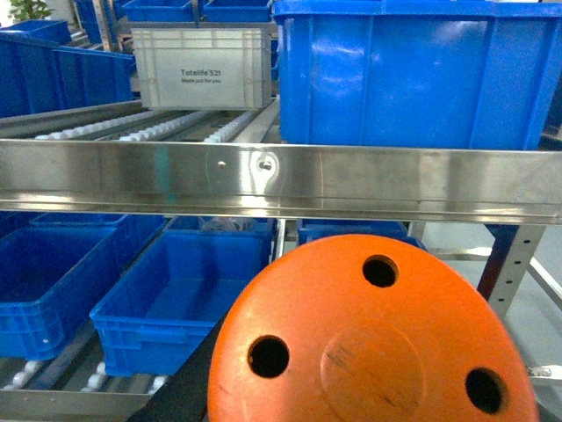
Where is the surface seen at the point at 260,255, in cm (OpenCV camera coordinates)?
(-7.9, 10.8, 106.0)

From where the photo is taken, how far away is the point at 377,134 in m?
0.433

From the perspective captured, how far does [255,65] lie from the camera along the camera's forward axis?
100.3 cm

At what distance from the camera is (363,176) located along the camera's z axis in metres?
0.437

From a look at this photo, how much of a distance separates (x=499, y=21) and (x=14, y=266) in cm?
132.5

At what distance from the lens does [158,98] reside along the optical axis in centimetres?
105.0

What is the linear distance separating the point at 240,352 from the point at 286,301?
0.015m

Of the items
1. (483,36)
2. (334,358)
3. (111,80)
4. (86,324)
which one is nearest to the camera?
(334,358)

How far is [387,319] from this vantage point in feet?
0.250

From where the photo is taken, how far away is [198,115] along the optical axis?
3.234 feet

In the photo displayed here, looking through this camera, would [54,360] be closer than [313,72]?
No

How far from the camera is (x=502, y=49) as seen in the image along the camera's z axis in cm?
38.7

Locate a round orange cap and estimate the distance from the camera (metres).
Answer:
[369, 343], 0.074 metres

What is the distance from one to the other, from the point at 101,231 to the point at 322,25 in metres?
1.008

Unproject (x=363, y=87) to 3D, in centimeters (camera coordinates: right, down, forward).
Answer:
(8.9, -15.3, 40.8)

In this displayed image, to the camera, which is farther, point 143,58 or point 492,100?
point 143,58

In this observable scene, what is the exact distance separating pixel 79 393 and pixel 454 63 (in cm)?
88.0

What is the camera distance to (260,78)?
1015mm
